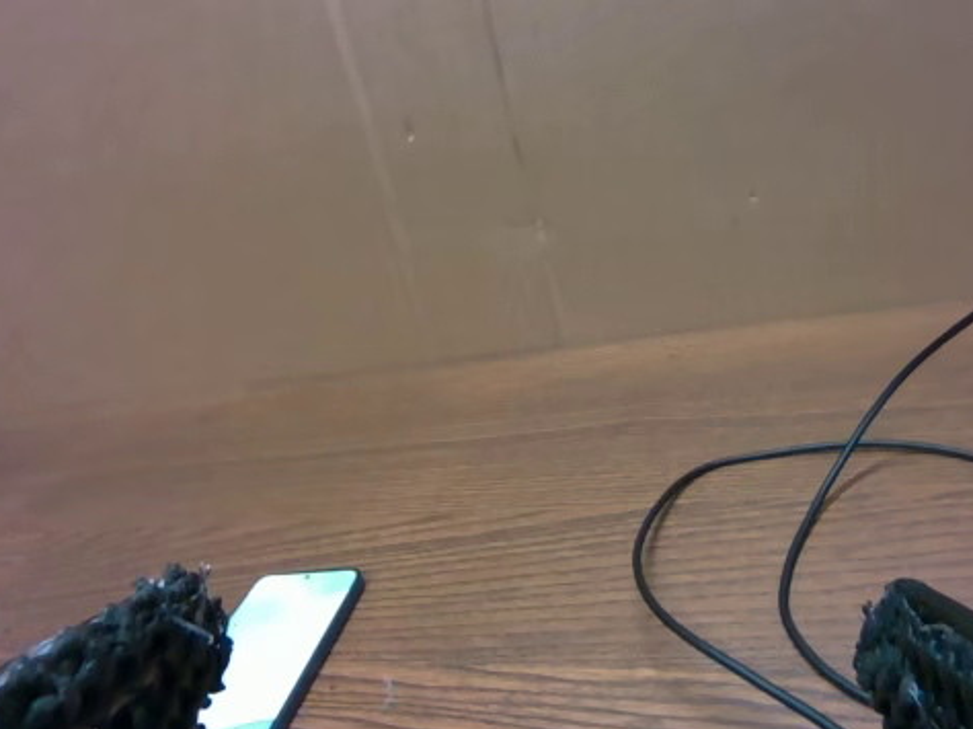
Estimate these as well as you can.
Q: to get to the phone, which way does the gripper go and how far on each axis
A: left by 154 mm / down by 217 mm / forward by 213 mm
